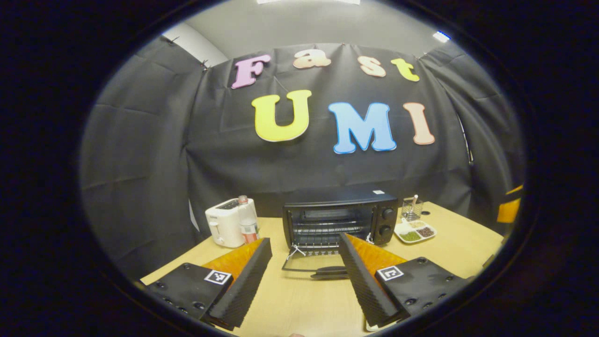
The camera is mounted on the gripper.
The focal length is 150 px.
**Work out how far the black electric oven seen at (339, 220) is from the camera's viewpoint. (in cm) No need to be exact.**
Somewhere near 59 centimetres.

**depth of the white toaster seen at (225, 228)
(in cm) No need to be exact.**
Its depth is about 46 centimetres.

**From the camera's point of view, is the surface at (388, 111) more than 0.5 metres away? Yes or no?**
Yes

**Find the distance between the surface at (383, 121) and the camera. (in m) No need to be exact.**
The camera is 0.73 metres from the surface at (383, 121).

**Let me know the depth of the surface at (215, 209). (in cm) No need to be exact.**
50 centimetres from the camera.

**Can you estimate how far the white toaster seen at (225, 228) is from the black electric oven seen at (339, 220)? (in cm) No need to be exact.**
46 centimetres or so.

